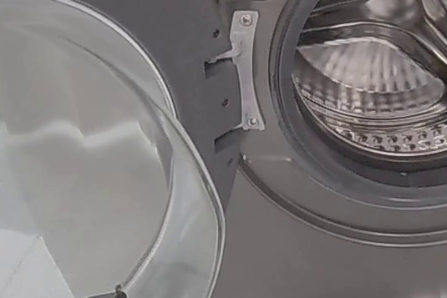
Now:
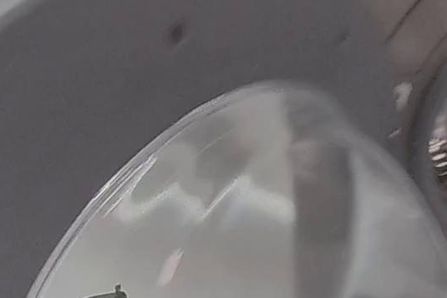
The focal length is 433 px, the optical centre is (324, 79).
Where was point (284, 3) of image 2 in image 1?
out of view
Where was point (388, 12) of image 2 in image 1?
out of view
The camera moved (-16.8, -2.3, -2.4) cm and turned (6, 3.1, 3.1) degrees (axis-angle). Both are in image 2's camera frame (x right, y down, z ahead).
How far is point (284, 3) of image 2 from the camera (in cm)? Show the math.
In image 1: out of view, so can't triangulate
Depth by eye: about 20.7 cm
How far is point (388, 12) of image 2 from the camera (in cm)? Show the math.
In image 1: out of view, so can't triangulate
Depth by eye: about 39.2 cm
